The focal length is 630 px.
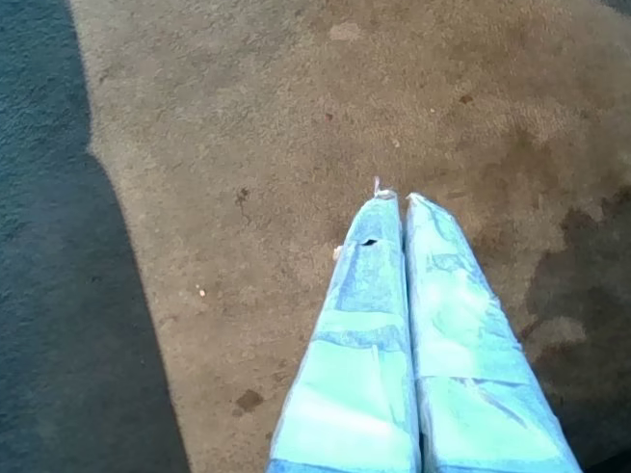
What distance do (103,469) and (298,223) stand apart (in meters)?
0.298

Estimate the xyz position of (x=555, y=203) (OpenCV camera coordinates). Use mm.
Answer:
(216, -29, 553)

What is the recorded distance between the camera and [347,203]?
0.568 m

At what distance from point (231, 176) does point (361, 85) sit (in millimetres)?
145

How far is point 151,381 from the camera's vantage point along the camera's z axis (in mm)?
588

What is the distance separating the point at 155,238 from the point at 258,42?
20.2 cm

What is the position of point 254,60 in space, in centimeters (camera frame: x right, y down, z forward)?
(-5.5, -16.0, 57.1)

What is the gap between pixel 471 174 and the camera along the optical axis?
1.832 ft

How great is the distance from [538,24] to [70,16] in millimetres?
425

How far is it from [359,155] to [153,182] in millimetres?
191

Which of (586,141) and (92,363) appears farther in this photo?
(92,363)

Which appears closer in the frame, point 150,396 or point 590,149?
point 590,149

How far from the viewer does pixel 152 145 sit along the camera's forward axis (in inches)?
22.88

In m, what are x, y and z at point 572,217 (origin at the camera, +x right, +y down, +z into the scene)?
(0.232, -0.017, 0.552)

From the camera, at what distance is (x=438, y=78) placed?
558mm

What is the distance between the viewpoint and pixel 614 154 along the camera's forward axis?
548mm

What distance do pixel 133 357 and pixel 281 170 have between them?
8.82 inches

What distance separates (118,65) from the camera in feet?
1.907

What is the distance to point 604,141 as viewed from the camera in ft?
1.798

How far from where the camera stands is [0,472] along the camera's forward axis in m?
0.602
